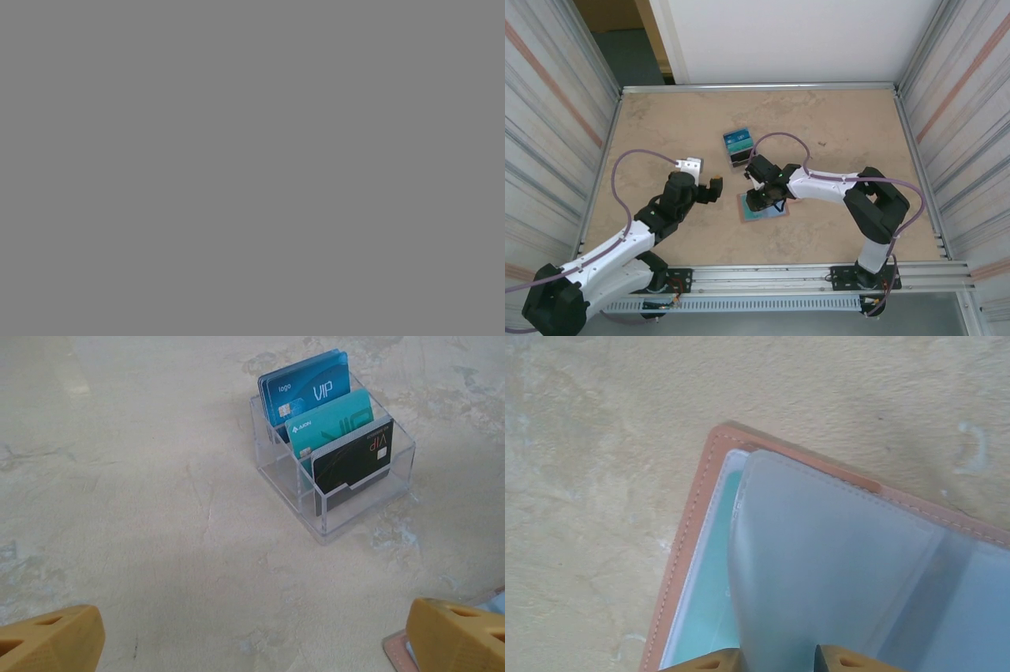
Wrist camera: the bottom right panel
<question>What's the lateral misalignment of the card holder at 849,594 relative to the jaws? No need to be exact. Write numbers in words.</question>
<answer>Right: two centimetres</answer>
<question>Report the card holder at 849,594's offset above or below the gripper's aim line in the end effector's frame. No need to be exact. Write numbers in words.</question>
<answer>Up: one centimetre</answer>
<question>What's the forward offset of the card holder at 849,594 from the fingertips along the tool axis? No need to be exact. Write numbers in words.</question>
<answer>Two centimetres</answer>
